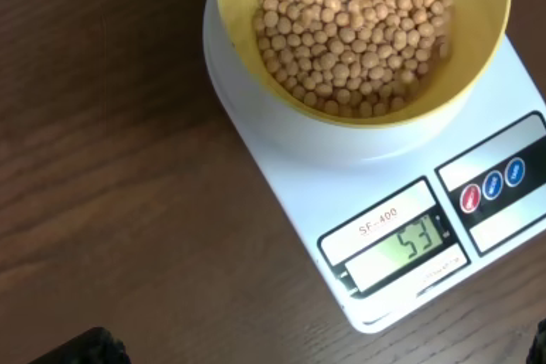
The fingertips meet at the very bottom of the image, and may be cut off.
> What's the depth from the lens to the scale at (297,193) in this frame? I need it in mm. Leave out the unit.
238
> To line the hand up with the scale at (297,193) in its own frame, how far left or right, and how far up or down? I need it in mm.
17 left / 32 down
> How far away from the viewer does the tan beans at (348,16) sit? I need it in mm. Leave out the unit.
216
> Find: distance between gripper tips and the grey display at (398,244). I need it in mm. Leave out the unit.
154
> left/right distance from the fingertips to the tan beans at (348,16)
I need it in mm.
9 right
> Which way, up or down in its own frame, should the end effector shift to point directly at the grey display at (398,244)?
down
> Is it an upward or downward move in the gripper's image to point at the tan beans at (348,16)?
up
